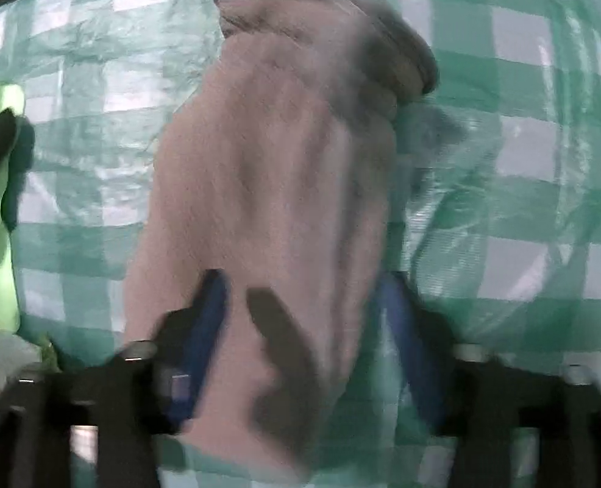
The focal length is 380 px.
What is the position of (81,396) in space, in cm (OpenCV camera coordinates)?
(-5.0, 3.8, 7.2)

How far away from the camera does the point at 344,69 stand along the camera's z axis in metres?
0.12

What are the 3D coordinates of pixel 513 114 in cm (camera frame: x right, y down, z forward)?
(10.2, -5.8, 15.1)

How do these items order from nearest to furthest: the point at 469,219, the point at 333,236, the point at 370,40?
the point at 370,40 → the point at 333,236 → the point at 469,219

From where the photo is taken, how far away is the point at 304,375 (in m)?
0.15

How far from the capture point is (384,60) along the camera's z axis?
0.376 feet

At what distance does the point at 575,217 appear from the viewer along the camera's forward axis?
5.95 inches

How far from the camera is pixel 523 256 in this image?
6.19 inches

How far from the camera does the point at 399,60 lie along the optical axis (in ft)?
0.38

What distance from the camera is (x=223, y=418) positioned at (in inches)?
5.98

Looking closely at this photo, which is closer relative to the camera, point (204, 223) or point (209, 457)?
point (204, 223)

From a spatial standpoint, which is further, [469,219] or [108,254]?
[108,254]

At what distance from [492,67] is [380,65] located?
0.252 feet

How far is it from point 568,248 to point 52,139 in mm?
285

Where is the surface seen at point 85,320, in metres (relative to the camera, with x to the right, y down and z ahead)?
(-0.121, 0.048, 0.187)

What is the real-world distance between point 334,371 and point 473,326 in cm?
6.9

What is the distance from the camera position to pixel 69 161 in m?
0.18

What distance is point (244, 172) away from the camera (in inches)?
5.15

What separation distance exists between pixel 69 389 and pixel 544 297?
19.4 cm

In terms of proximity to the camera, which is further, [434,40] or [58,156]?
[58,156]

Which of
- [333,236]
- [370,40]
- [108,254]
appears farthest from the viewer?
[108,254]

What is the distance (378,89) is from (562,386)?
110mm

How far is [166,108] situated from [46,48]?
106mm
